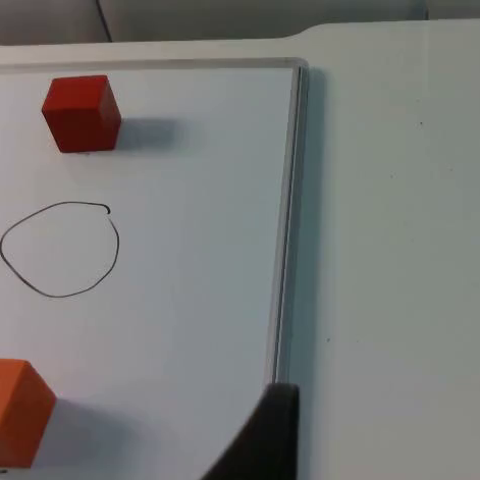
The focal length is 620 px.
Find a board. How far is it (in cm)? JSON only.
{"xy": [159, 233], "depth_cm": 50.8}
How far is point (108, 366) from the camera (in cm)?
43.1
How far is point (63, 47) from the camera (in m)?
0.71
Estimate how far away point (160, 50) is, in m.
0.69
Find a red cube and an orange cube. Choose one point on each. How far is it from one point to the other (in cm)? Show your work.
Red cube: at (81, 111), depth ≈ 54.5 cm
Orange cube: at (25, 402), depth ≈ 37.8 cm
Offset across the image ≈ 21.8 cm
Depth offset = 54.5 - 37.8 = 16.7 cm
Total distance = √(offset across the image² + depth offset²) = √(21.8² + 16.7²) = 27.5 cm
